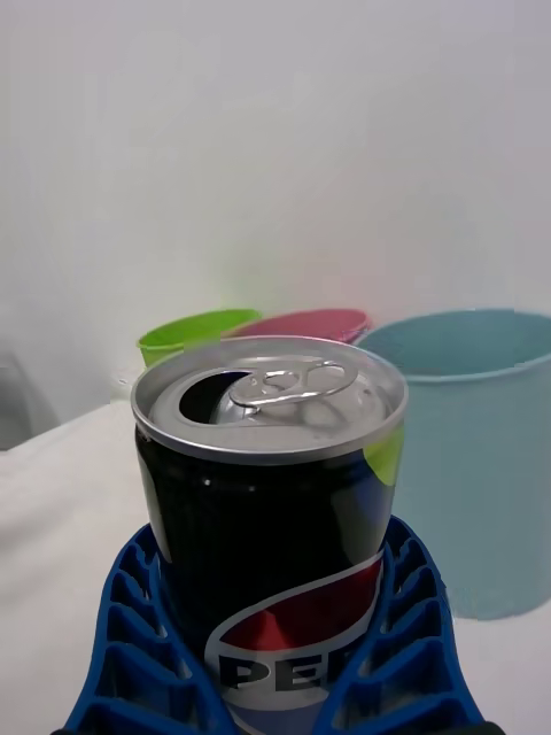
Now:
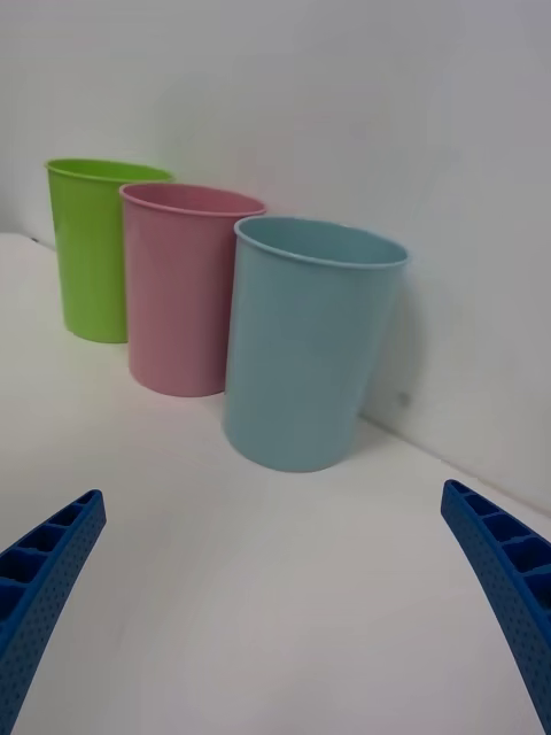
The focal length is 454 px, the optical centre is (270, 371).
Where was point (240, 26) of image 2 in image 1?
[281, 156]
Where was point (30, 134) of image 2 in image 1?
[110, 310]
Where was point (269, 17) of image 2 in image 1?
[308, 138]
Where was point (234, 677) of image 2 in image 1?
out of view
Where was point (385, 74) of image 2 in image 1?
[451, 144]
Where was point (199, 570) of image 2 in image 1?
out of view
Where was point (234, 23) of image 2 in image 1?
[275, 155]
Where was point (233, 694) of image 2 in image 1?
out of view
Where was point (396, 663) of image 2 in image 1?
out of view
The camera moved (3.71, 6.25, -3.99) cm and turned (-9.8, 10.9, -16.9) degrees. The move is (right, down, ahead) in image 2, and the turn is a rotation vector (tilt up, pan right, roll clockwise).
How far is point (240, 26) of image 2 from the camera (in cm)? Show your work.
Match in image 1: (281, 156)
Lens distortion: too large to triangulate
Depth ≈ 49.7 cm
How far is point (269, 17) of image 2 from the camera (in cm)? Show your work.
Match in image 1: (308, 138)
Lens distortion: too large to triangulate
Depth ≈ 47.5 cm
